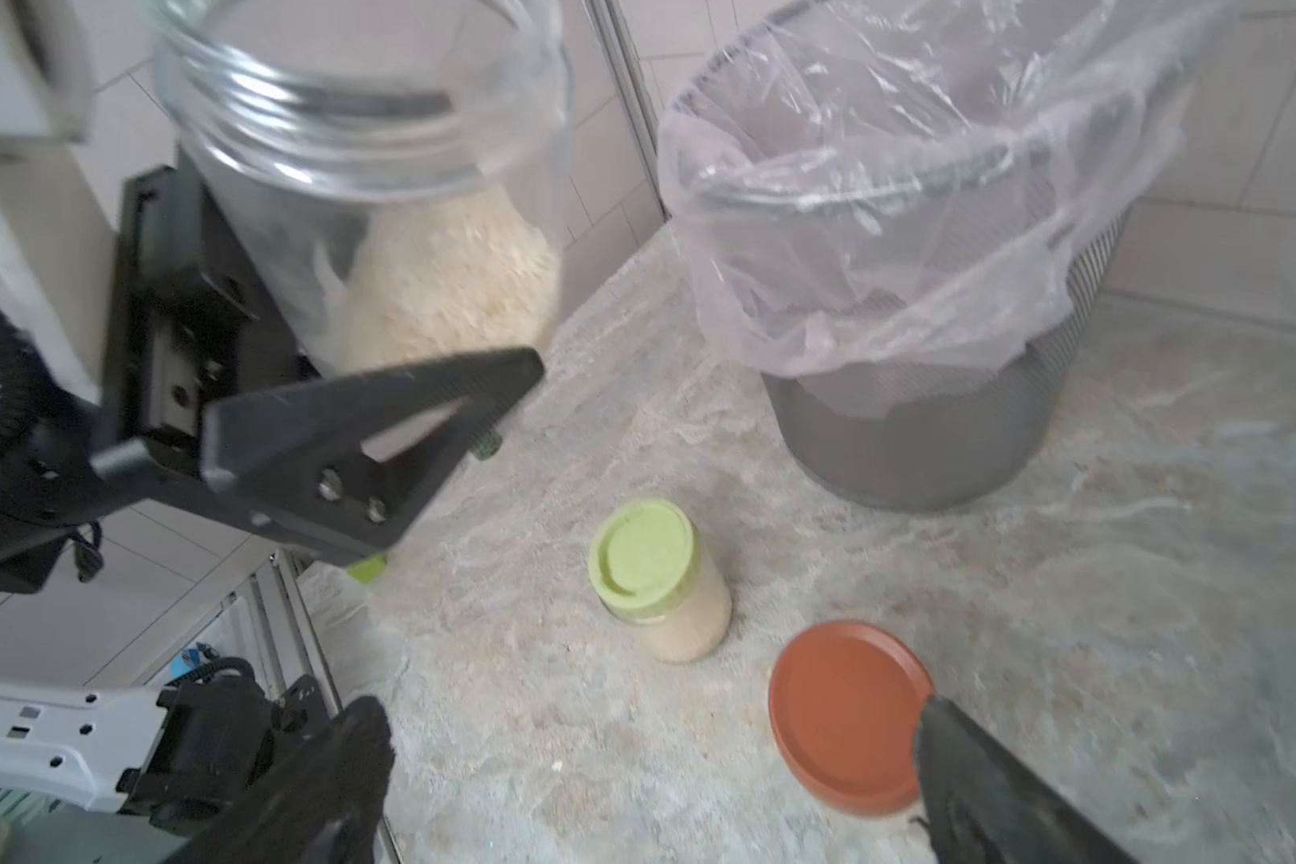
The estimated width of the pale green lid at 646,547 is 78 mm.
From the viewpoint of this photo, the rust-red lid at 854,686 is 273 mm away.
